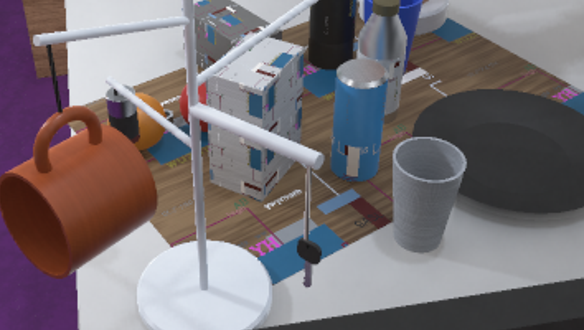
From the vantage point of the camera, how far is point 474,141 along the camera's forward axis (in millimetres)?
972

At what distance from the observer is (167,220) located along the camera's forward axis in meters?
0.860

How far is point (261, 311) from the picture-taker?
755mm

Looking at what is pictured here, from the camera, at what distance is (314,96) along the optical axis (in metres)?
1.040

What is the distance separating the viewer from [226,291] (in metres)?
0.771

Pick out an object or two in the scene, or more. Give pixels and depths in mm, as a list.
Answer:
- battery (122, 114): 699 mm
- cup (419, 197): 781 mm
- box (261, 103): 800 mm
- can (358, 119): 855 mm

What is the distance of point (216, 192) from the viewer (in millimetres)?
896

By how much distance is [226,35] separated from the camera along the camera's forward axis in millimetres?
1006

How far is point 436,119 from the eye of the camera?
0.984 metres
